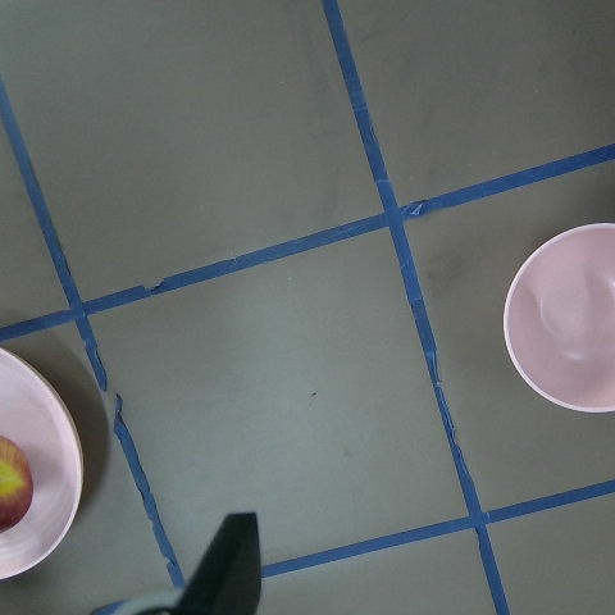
In 3D, how far are the fingertips from the bowl near x=601, y=301?
a: 14.4 cm
b: 123.0 cm
c: 29.4 cm
d: 60.1 cm
c
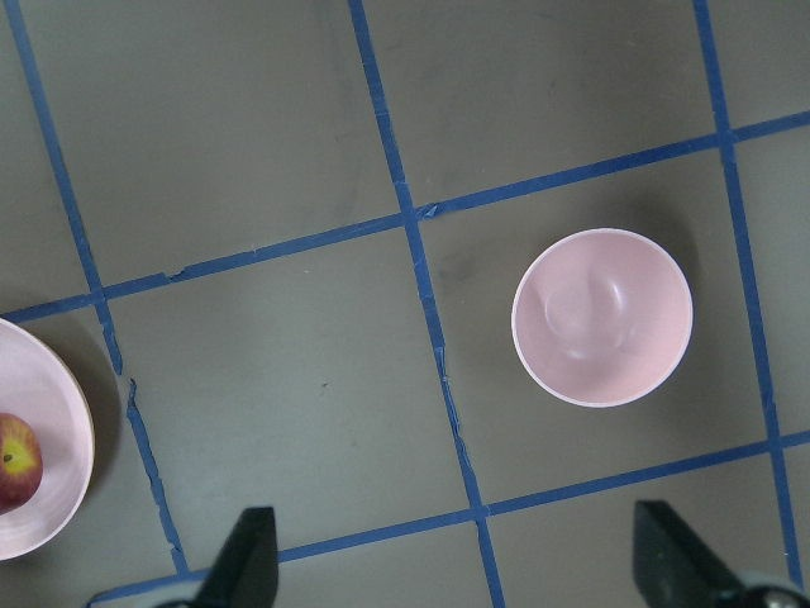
In 3D, how far are the fingertips from the apple near x=20, y=455?
a: 39.4 cm
b: 67.9 cm
a
